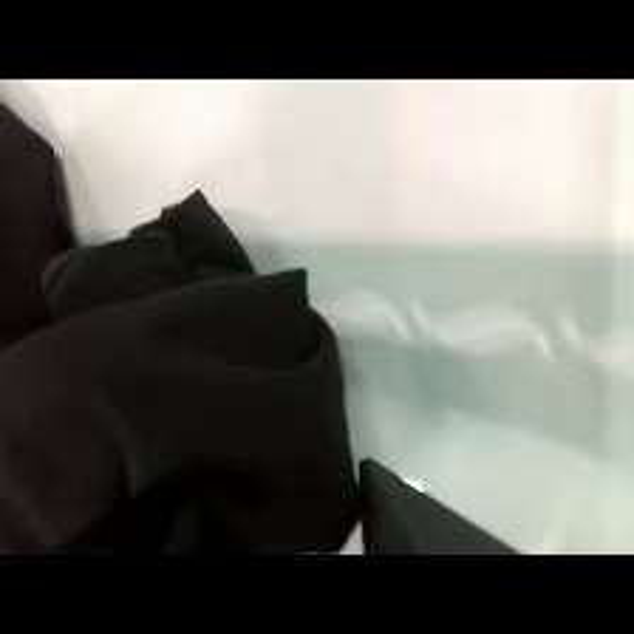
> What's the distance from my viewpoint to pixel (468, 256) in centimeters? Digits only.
16.3
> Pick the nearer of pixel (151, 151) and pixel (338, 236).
pixel (338, 236)
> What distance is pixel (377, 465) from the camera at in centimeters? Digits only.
18.9
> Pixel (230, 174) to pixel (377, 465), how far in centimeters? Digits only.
10.2
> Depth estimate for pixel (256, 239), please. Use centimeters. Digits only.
21.0
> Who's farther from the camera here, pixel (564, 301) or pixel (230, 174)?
pixel (230, 174)
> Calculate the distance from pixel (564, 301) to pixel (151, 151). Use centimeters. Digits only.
14.6
